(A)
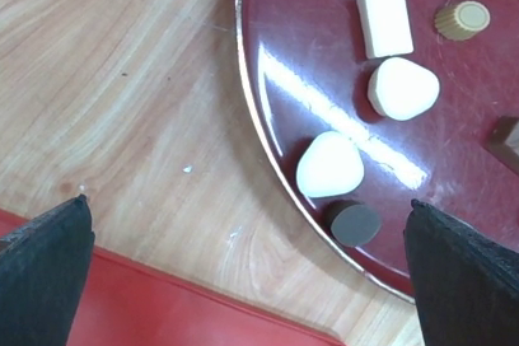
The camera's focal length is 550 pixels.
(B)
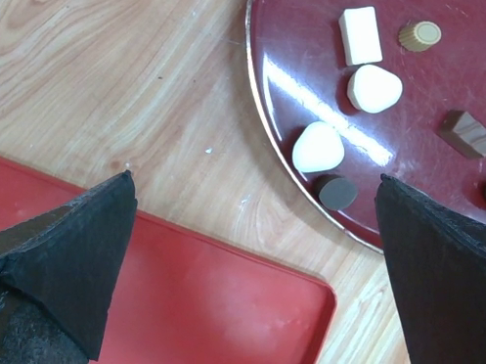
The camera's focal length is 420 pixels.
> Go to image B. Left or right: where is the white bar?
right
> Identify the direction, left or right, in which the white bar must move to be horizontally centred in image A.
left
